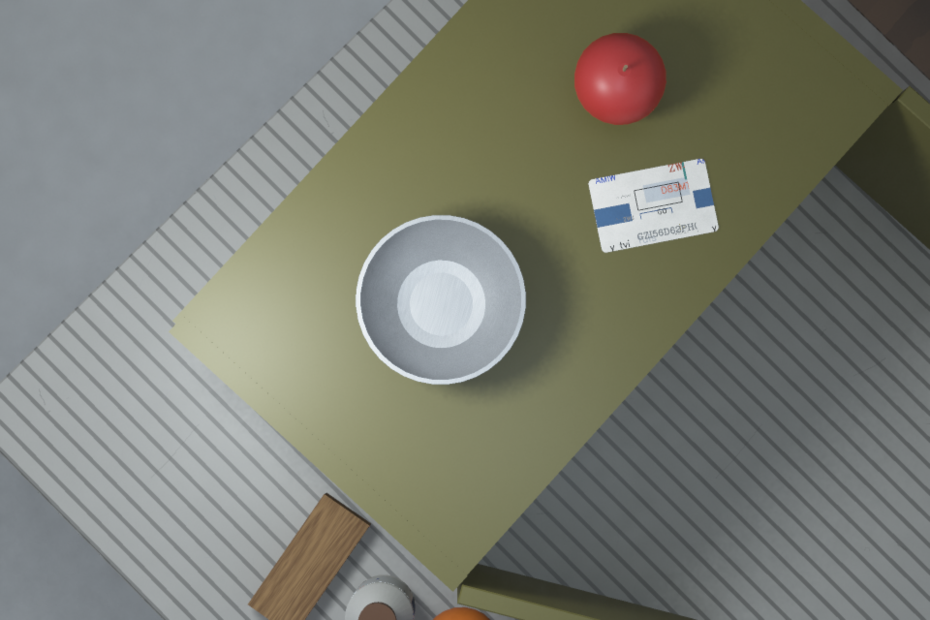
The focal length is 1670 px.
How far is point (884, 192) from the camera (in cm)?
141.6
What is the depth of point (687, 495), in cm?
144.0
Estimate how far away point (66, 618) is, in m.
2.236
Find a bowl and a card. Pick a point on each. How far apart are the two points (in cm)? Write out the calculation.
Bowl: pixel (441, 299), depth ~ 120.0 cm
Card: pixel (653, 205), depth ~ 120.9 cm
Difference in the image plane ~ 16.8 cm
Depth difference = 120.9 - 120.0 = 0.9 cm
Straight-line distance = sqrt(difference in the image plane**2 + depth difference**2) = sqrt(16.8**2 + 0.9**2) = 16.8 cm
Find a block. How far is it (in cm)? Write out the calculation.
Pixel: (310, 561)
Edge pixels: (287, 548), (331, 579)
Size in the image = sqrt((331 - 287)**2 + (579 - 548)**2) = 54 px
Actual size ~ 4.5 cm
Depth = focal length * actual size / size in the image = 1670 * 4.5 / 54 = 139.2 cm
